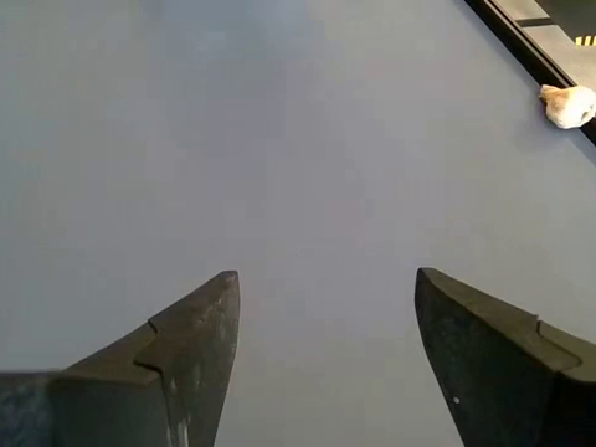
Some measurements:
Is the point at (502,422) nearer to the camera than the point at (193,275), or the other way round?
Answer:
The point at (502,422)
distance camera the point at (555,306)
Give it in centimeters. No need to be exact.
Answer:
33 cm
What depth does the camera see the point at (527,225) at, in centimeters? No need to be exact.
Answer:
37 cm
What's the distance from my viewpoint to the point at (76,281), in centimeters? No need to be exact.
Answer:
27 cm
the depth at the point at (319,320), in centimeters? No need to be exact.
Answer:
29 cm
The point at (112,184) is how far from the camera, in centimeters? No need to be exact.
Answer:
31 cm
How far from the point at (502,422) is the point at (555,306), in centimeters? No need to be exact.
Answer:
32 cm
